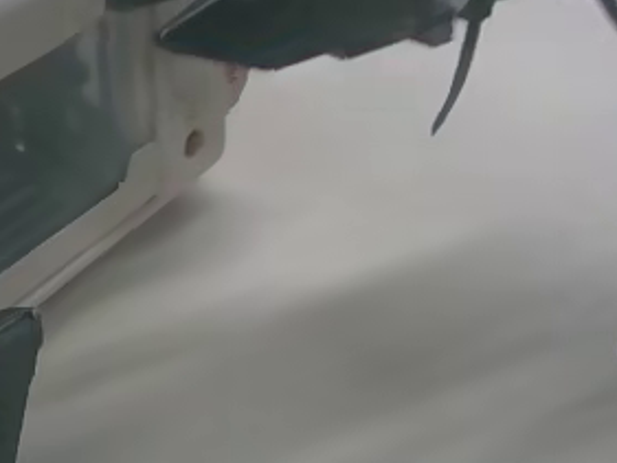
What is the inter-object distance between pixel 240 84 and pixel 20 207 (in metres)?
0.113

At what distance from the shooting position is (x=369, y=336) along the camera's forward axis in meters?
0.344

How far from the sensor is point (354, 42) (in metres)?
0.267

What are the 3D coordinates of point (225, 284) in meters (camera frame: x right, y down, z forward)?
(-0.035, 0.023, 0.364)

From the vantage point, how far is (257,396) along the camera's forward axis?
1.045 feet

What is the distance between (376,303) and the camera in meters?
0.359

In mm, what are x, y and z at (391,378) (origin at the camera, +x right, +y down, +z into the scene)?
(31, 56, 328)

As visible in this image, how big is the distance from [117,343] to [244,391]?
0.183 ft

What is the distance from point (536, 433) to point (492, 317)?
59 mm

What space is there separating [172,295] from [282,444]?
0.088 meters

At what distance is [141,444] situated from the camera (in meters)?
0.299

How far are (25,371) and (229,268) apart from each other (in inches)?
10.92

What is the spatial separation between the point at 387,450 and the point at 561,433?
6.4cm

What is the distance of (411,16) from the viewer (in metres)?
0.265

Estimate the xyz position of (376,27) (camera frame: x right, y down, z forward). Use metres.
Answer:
(0.020, -0.060, 0.263)

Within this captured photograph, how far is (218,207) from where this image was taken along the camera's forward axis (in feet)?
1.319

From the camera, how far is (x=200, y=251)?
37.9 cm

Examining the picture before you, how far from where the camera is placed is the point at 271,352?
336 mm
